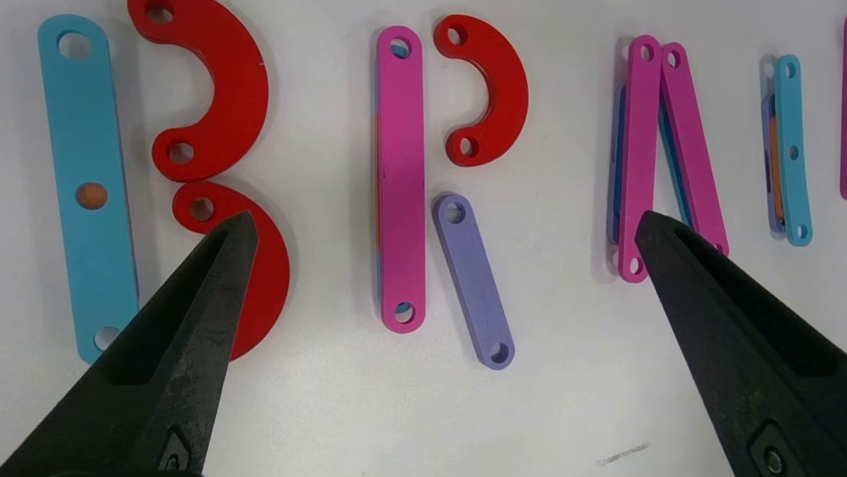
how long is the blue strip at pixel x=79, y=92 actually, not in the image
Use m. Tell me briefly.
close to 0.107 meters
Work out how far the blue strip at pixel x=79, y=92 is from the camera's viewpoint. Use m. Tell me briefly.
Its depth is about 0.165 meters.
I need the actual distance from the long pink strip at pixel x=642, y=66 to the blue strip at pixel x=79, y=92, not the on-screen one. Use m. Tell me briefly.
Somewhere around 0.256 meters.
